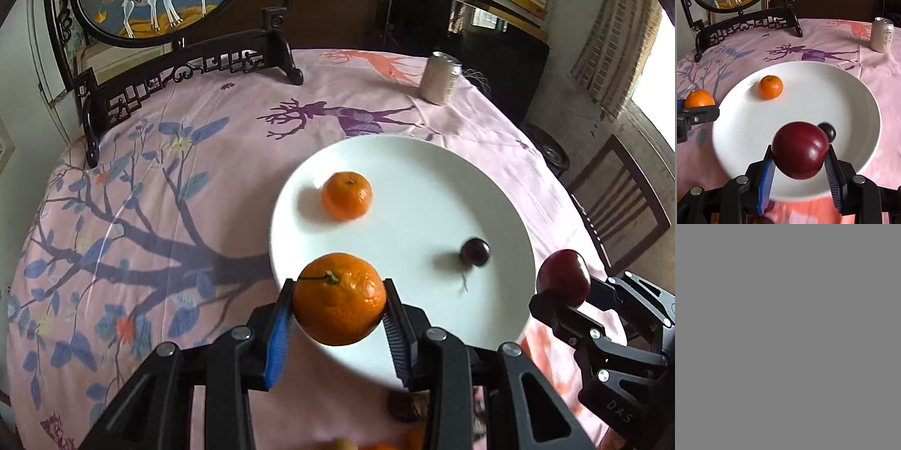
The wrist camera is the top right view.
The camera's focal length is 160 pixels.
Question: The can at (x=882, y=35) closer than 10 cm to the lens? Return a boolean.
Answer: False

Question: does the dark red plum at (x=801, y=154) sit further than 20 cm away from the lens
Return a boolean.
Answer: False

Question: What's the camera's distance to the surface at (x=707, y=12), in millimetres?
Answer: 1235 mm.

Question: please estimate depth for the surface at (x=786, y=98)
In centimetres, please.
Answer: 28.8 cm.

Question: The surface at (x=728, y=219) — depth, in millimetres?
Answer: 52 mm.

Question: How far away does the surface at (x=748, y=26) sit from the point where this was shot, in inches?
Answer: 19.8 in.

